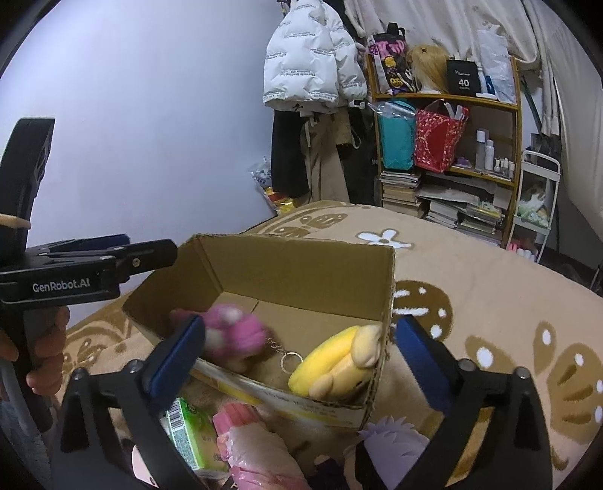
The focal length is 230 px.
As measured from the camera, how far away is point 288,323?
279 mm

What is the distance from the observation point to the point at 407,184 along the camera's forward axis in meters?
0.972

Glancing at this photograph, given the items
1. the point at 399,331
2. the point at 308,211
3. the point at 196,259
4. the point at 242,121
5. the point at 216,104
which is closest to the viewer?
the point at 399,331

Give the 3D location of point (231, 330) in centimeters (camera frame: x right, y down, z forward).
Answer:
(-7.3, 8.4, 22.6)

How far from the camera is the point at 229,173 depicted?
116.8cm

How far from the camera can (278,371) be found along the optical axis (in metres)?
0.226

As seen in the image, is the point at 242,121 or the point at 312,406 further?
the point at 242,121

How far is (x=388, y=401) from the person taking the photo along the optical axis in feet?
0.583

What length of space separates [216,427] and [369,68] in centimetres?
123.0

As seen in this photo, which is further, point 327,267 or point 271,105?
point 271,105

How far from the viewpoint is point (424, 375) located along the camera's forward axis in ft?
0.236

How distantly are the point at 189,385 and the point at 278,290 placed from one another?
165 mm

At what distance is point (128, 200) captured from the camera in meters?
0.868

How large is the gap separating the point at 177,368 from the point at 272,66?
1.000 meters

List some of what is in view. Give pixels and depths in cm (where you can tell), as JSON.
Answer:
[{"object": "open cardboard box", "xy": [302, 264], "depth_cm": 24.5}, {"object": "pink plush toy", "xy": [234, 336], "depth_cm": 22.1}, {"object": "key ring", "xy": [290, 362]}, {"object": "green packet", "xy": [189, 434], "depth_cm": 12.8}, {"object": "yellow plush toy", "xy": [339, 362], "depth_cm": 13.8}]

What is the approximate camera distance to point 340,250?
21.7 centimetres

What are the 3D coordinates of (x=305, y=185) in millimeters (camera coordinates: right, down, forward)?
(24, -332, 1171)

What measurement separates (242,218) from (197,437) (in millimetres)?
1266
